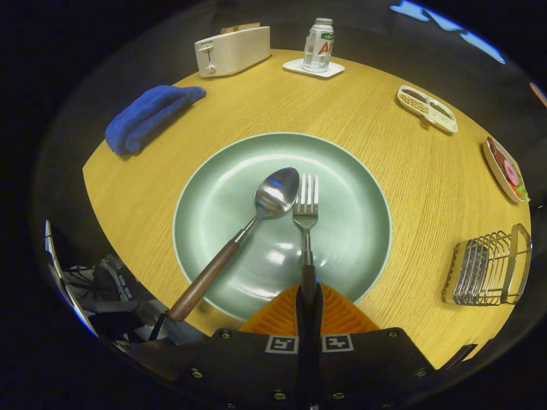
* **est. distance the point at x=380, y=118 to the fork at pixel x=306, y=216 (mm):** 242
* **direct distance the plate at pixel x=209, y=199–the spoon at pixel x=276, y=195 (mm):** 74
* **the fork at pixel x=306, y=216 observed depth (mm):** 180
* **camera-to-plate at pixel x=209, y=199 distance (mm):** 197
